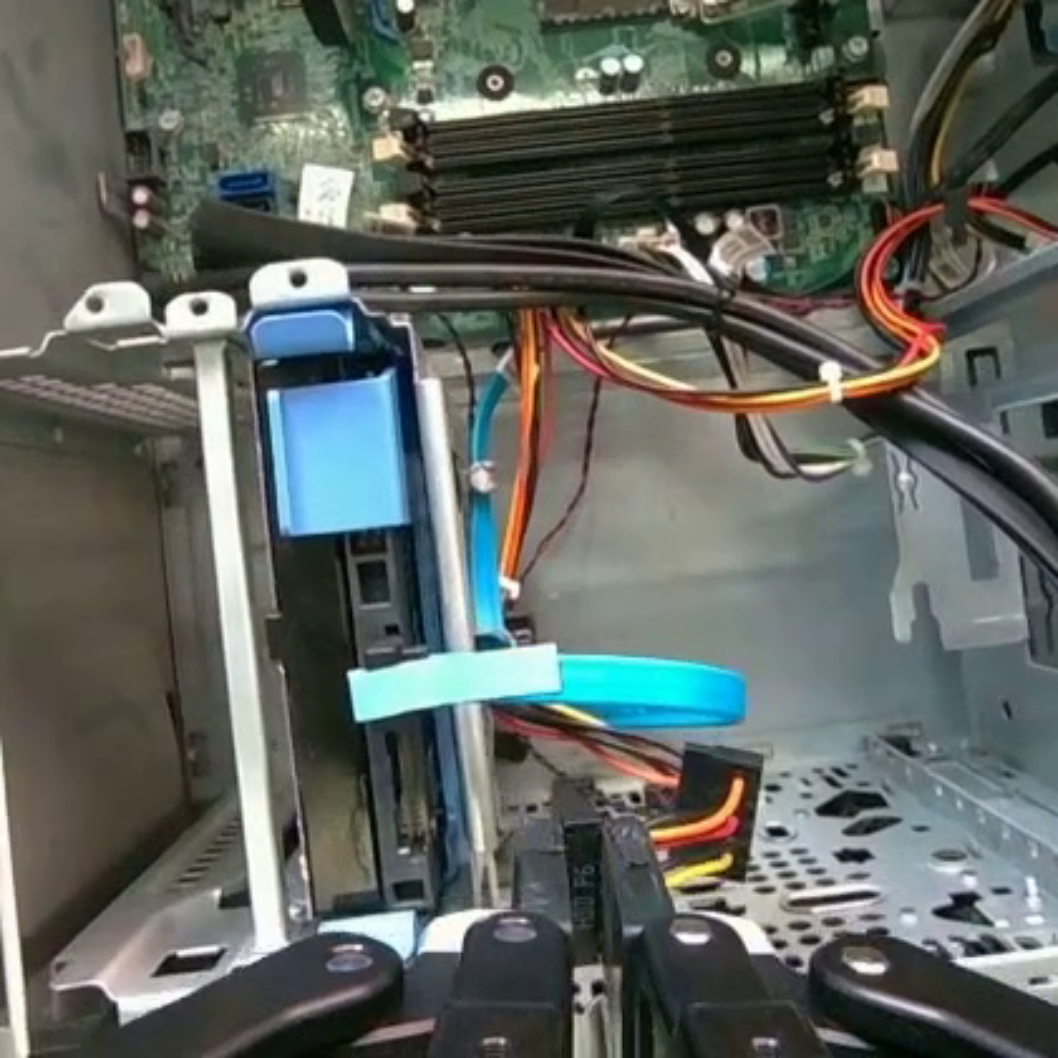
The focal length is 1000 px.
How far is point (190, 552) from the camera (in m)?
0.327
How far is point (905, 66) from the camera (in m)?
0.333
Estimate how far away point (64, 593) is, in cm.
25.0
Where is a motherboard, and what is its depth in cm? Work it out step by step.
Location: (391, 39)
Edge pixels: (122, 71), (877, 71)
Size in pixels = 877 − 122 = 755 px
True size ≈ 24.4 cm
Depth = focal length × true size / size in pixels = 1000 × 24.4 / 755 = 32.3 cm
